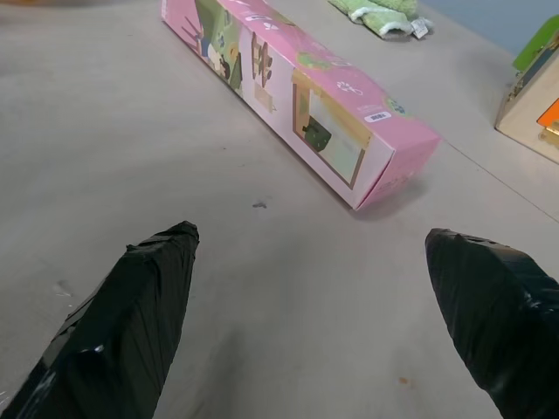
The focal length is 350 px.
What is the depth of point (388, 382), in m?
0.15
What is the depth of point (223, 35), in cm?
25.8
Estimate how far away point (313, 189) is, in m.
0.22
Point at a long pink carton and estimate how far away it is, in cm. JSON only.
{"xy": [360, 140], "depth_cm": 19.5}
